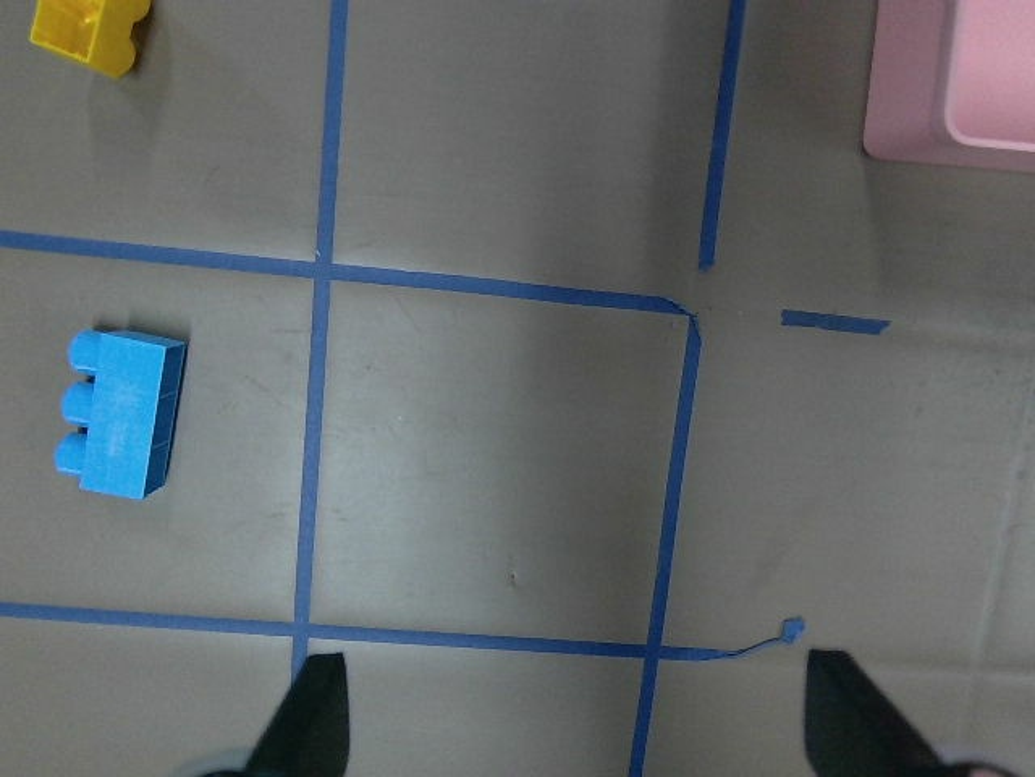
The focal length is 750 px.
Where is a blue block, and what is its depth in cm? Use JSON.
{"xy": [123, 408], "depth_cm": 44.3}
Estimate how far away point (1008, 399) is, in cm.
51.1
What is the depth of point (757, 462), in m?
0.51
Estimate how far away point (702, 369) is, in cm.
49.4
